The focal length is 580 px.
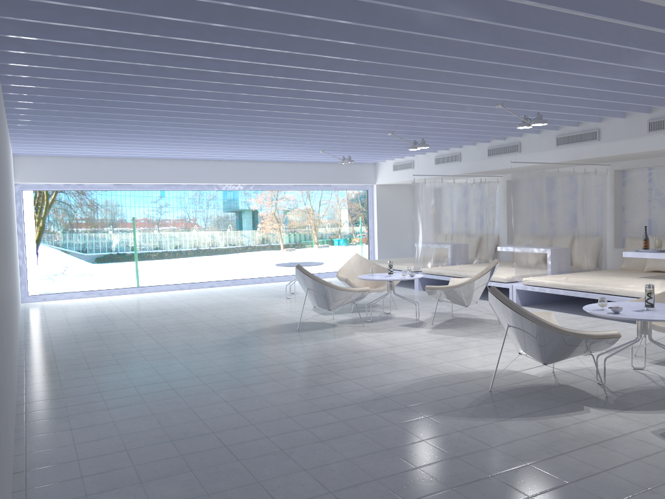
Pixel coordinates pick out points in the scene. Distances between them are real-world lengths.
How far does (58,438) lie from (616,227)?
812 centimetres

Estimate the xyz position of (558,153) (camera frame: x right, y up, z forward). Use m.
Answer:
(3.28, 1.39, 8.36)

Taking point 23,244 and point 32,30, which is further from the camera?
point 23,244

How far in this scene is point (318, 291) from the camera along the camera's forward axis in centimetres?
658

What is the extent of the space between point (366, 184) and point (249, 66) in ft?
26.5

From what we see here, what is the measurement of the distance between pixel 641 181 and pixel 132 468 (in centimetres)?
816

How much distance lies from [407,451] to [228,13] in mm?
2753

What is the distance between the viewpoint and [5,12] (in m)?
3.24

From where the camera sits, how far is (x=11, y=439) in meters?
3.06

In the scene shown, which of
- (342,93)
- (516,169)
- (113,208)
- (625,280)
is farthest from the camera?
(113,208)

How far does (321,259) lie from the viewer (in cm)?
1414

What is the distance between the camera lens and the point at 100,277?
11.8 metres

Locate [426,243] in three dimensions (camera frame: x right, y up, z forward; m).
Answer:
(1.63, 0.10, 9.95)

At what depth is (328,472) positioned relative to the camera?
2.89 metres

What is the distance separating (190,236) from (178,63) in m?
8.51

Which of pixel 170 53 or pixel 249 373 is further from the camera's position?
pixel 249 373

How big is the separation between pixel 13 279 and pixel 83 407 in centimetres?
200

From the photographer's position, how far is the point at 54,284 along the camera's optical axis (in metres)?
11.4

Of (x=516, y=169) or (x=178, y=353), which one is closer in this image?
(x=178, y=353)

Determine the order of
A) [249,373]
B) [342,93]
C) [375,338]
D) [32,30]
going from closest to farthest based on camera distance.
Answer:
[32,30] → [249,373] → [342,93] → [375,338]

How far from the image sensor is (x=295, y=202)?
13.8 m

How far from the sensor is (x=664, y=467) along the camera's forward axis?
9.32ft

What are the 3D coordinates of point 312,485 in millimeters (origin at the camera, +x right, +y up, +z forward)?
(-98, -1128, 2751)
